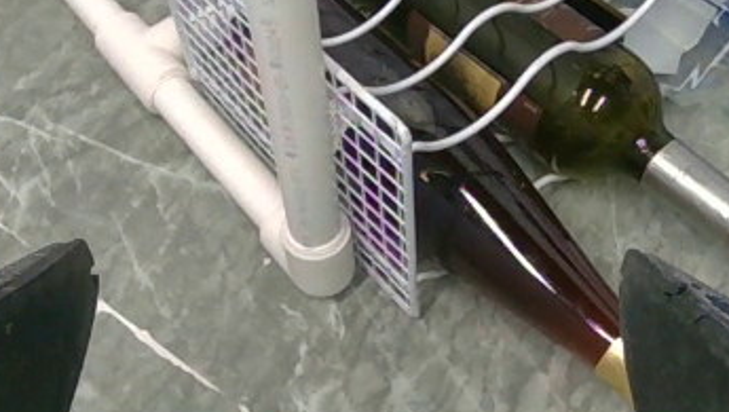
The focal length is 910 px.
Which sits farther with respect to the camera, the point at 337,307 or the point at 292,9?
the point at 337,307

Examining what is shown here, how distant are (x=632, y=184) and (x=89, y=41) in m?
0.355

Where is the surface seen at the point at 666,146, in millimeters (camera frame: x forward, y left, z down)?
(441, -148, -29)

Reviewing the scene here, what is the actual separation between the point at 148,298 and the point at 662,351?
38.5 cm

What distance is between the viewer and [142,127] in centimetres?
54.8

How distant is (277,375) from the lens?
449mm

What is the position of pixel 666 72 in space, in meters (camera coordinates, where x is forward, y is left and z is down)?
(0.530, -0.178, -0.079)

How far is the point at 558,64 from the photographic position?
1.494 feet

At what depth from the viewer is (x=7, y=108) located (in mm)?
565

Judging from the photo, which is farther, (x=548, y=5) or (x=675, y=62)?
(x=675, y=62)

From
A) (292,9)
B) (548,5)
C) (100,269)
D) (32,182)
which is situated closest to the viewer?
(292,9)

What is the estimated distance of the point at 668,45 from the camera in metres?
0.536

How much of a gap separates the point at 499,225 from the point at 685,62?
0.198 metres

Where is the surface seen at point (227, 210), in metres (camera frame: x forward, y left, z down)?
(0.509, 0.076, 0.002)

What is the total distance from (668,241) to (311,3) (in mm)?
255

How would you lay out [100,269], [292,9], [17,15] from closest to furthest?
[292,9], [100,269], [17,15]

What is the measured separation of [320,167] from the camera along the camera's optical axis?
1.266 ft

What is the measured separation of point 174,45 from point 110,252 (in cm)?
13.2

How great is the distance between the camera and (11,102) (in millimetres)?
569

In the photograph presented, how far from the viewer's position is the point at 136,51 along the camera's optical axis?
544 mm

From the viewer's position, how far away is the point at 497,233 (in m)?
0.416

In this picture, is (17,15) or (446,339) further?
(17,15)

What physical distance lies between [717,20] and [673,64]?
3.6cm
